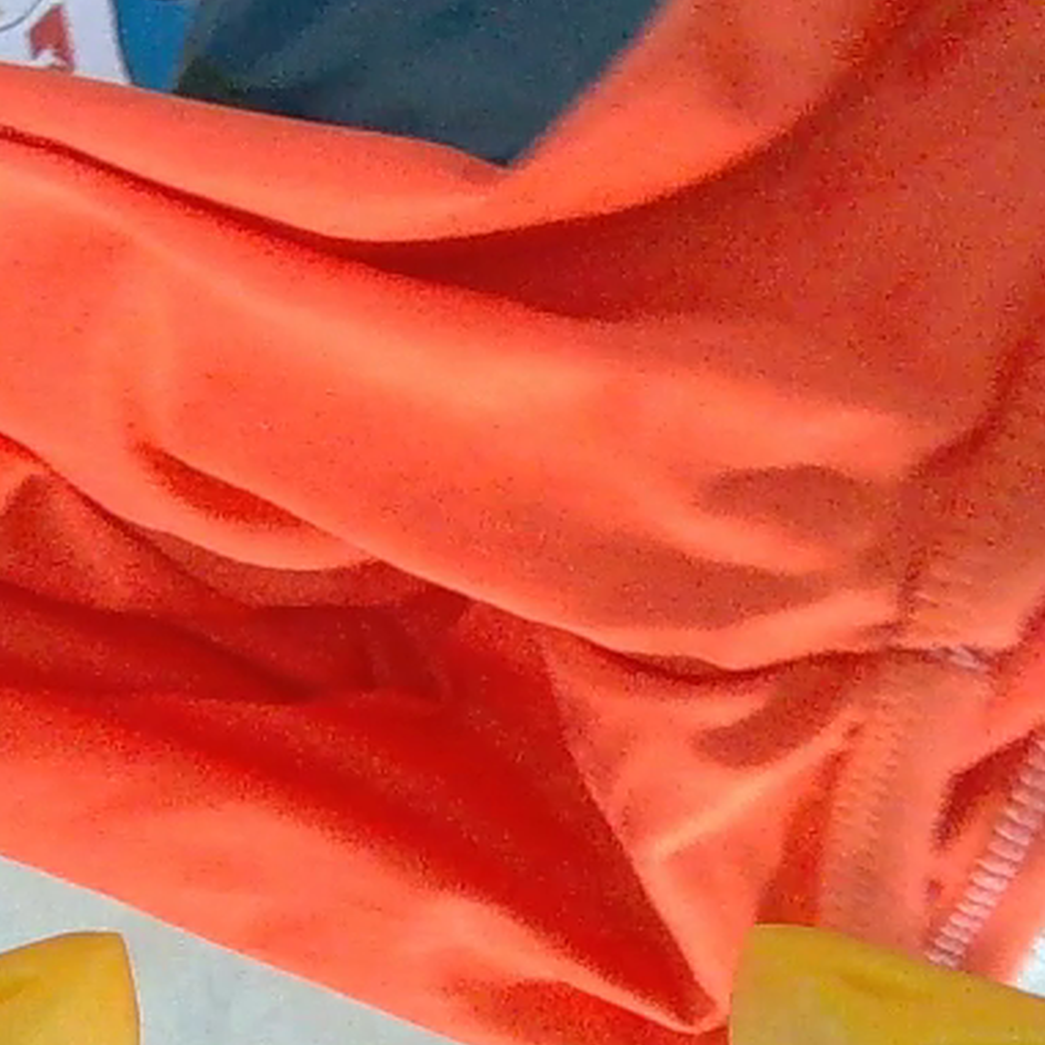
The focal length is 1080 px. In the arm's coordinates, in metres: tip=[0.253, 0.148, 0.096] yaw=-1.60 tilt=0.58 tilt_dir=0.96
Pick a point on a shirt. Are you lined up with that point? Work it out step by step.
Shirt: pixel (374, 467)
Spot straight below the gripper: (624, 796)
Gap right in the picture ≈ -0.027 m
Gap up in the picture ≈ 0.042 m
Picture right, in the arm's axes = (cos(yaw), sin(yaw)) = (cos(-1.60), sin(-1.60)) = (-0.029, -1.000)
Picture up, in the arm's axes = (-sin(yaw), cos(yaw)) = (1.000, -0.029)
Move = gap right × picture right + gap up × picture up = -0.027 × (-0.029, -1.000) + 0.042 × (1.000, -0.029) = (0.043, 0.026) m
Target = tip + move = (0.253, 0.148) + (0.043, 0.026) = (0.296, 0.174) m
Length of the move = √(0.043² + 0.026²) = 0.050 m
Lined up (within 0.02 m)? 0.050 ≥ 0.02, so no
